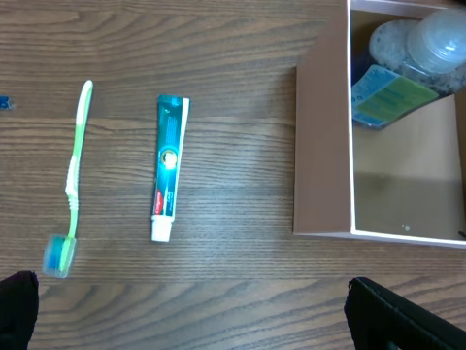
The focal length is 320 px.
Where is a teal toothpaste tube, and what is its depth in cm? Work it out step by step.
Location: (172, 103)
Edges: (166, 241), (173, 96)
Apparent span = √((173 − 166)² + (241 − 96)²) = 145 px
Physical span ≈ 14.4 cm
Distance = focal length × physical span ÷ apparent span = 320 × 14.4 ÷ 145 = 31.8 cm
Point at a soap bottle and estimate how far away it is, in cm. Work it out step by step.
Location: (412, 68)
Edges: (399, 21), (437, 98)
Apparent span = √((437 − 399)² + (98 − 21)²) = 86 px
Physical span ≈ 6.9 cm
Distance = focal length × physical span ÷ apparent span = 320 × 6.9 ÷ 86 = 25.7 cm
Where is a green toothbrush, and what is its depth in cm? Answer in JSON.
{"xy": [60, 247], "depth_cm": 27.9}
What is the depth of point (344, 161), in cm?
23.2
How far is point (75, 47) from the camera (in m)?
0.330
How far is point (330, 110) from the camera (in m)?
0.256
